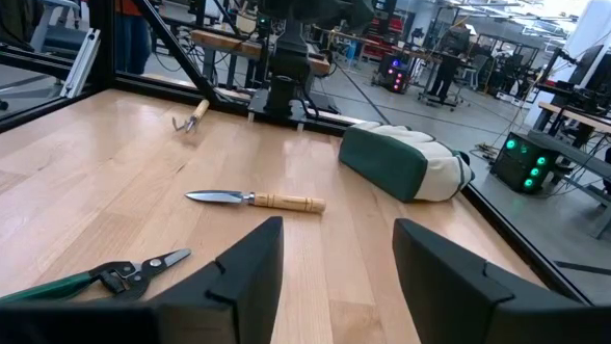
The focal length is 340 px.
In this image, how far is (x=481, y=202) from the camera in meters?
0.577

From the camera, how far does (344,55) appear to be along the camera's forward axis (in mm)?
4482

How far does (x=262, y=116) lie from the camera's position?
0.703 m

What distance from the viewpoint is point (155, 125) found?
0.560 metres

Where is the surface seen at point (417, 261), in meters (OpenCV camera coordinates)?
(0.029, 0.023, 0.086)

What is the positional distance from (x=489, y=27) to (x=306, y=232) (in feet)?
15.326

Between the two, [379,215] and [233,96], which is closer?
[379,215]

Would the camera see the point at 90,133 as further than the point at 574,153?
No

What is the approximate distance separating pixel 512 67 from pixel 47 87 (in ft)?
15.413

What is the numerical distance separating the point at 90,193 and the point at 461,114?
4.328 meters

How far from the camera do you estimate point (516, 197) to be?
2805mm

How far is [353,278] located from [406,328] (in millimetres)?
69

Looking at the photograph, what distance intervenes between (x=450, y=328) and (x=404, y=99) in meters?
4.279

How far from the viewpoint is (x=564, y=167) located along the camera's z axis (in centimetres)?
297.5

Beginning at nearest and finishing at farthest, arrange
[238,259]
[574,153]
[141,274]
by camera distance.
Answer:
[238,259]
[141,274]
[574,153]

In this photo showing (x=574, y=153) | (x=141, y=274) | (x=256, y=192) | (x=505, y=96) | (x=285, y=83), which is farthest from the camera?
(x=505, y=96)

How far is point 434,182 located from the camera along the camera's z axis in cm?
51.4

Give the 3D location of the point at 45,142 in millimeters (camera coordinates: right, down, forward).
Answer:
(-328, -37, 428)

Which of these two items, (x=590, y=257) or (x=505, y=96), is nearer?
(x=590, y=257)

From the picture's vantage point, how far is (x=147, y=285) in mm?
266

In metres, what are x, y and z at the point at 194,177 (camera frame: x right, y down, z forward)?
(-0.144, 0.007, 0.444)

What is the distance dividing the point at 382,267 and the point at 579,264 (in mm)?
2377

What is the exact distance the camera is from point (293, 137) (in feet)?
2.169
